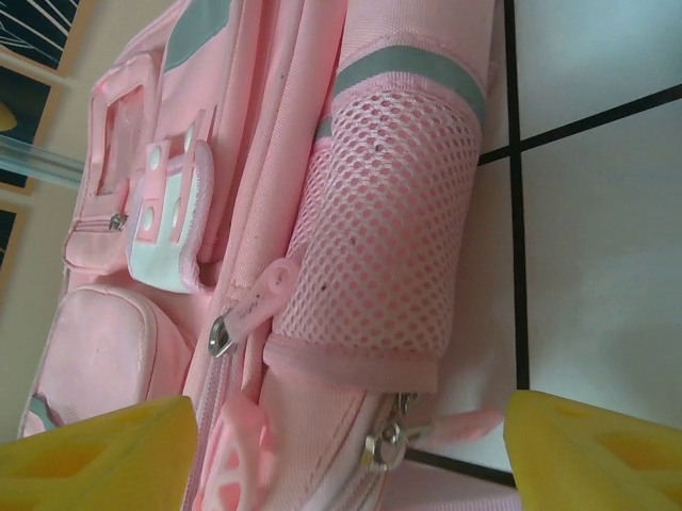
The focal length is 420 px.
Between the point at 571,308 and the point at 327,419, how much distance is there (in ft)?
0.23

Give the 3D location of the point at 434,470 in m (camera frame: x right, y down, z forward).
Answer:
(0.030, 0.067, 0.133)

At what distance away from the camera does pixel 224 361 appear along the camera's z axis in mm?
124

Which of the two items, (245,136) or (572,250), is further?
(245,136)

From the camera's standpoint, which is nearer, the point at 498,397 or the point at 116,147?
the point at 498,397

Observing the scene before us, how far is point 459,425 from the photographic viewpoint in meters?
0.12

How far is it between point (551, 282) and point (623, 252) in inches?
0.76

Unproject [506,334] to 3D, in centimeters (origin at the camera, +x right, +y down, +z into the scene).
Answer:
(4.9, 2.2, 12.5)

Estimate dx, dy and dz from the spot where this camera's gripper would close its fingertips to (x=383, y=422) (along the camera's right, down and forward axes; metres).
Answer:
(0.007, 0.002, 0.000)

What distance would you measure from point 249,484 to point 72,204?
0.79 metres

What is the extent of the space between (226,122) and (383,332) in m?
0.11

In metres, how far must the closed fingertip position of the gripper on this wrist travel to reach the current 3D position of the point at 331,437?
0.007

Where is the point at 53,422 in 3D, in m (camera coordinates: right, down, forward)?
(-0.174, 0.098, 0.253)

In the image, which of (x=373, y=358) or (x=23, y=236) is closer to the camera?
(x=373, y=358)

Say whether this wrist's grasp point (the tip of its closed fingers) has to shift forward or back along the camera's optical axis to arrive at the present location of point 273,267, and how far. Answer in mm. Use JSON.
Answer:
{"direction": "forward", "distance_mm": 28}

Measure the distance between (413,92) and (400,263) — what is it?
4.3cm

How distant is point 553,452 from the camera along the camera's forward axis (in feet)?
0.24

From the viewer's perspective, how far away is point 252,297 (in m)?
0.12

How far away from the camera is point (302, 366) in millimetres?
101

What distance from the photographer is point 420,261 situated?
0.323ft

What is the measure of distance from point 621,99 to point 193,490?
0.538ft

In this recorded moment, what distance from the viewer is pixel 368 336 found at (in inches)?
3.76

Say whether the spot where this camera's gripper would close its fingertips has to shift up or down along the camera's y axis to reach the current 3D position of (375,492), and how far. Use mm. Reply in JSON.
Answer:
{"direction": "down", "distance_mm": 19}

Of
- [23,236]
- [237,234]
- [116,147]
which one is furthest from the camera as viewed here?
[23,236]

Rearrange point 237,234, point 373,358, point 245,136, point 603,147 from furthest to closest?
point 245,136, point 237,234, point 603,147, point 373,358

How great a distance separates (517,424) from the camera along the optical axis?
87mm

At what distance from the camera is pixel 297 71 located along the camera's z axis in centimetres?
14.0
